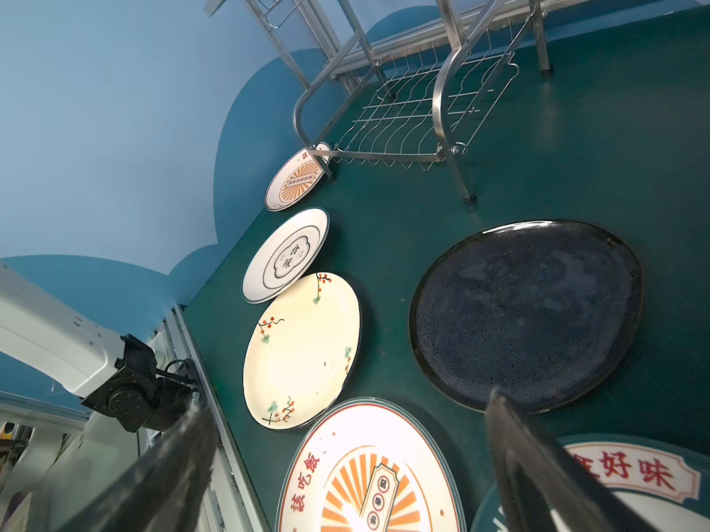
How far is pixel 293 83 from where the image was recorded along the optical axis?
29.10 inches

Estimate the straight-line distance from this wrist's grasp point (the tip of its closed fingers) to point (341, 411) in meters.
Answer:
0.245

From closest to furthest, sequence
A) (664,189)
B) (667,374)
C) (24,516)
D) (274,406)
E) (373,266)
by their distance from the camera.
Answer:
(667,374) → (664,189) → (274,406) → (373,266) → (24,516)

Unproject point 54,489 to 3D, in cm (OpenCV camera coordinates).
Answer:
(-58.2, 40.3, 58.6)

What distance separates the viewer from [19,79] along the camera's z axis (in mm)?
456

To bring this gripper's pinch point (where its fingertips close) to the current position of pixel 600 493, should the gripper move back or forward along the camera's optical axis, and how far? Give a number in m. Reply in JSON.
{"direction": "back", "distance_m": 0.032}

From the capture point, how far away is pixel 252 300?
0.493 m

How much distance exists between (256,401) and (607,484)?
1.139 ft

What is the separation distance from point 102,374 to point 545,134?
1.965ft

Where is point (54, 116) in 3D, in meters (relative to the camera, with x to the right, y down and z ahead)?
(-0.540, -0.250, 0.495)

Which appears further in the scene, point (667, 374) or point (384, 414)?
point (384, 414)

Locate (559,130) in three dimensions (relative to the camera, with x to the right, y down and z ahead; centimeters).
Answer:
(25.3, -15.9, 37.2)

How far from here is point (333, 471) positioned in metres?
0.306

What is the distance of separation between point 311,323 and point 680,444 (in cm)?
34.8

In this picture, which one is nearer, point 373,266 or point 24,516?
point 373,266

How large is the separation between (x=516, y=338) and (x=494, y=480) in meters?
0.104

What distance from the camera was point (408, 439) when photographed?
278mm

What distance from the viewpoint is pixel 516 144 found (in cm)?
39.7

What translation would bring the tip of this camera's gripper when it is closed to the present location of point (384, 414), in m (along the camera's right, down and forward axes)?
(0.033, 0.088, 0.200)

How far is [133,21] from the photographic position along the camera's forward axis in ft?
1.703

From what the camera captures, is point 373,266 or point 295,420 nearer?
point 295,420

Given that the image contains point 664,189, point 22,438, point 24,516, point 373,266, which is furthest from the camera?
point 22,438

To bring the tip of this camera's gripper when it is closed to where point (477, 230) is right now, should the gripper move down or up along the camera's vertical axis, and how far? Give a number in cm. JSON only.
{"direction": "up", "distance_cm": 8.5}

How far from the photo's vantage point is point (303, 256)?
50.8 centimetres

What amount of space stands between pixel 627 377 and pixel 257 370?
39.4 centimetres

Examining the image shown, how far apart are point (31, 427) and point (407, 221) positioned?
84.7 centimetres

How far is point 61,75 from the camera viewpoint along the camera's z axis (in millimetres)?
484
